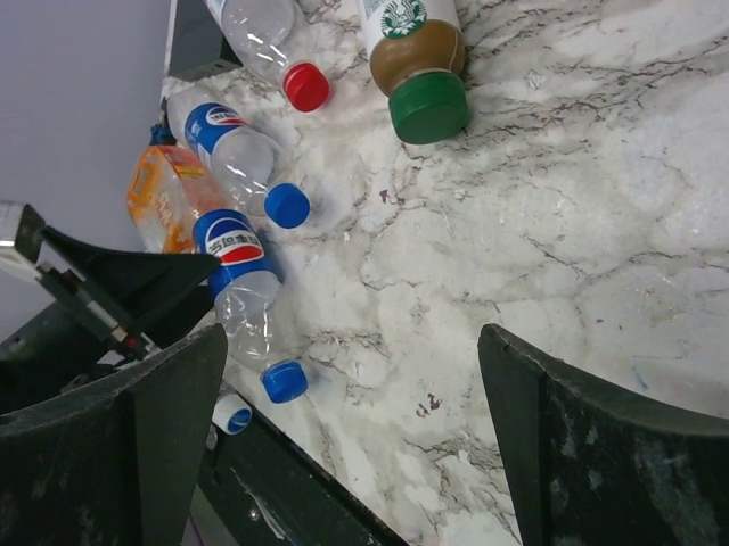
the blue-capped bottle seen at (242, 158) side-to-side offset from the gripper axis: Left by 9.2 cm
the blue cap seen at (287, 207) left-right offset from the gripper axis: Left by 5.1 cm
end effector advance needed to reach the blue-capped bottle seen at (242, 158): 21.6 cm
the blue cap seen at (287, 207) forward offset from the jaw tips along the gripper's pointing direction: 16.5 cm
